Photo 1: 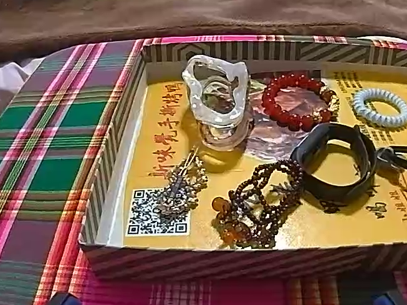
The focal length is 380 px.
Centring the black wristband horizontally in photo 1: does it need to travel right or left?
left

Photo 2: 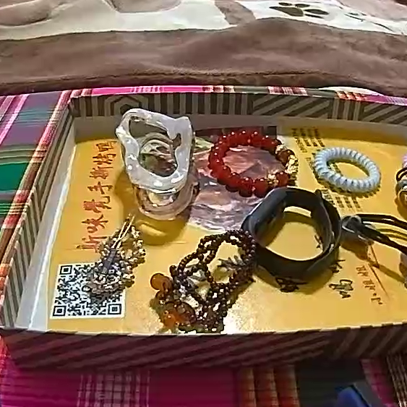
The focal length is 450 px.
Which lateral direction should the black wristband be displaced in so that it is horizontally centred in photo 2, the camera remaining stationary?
left

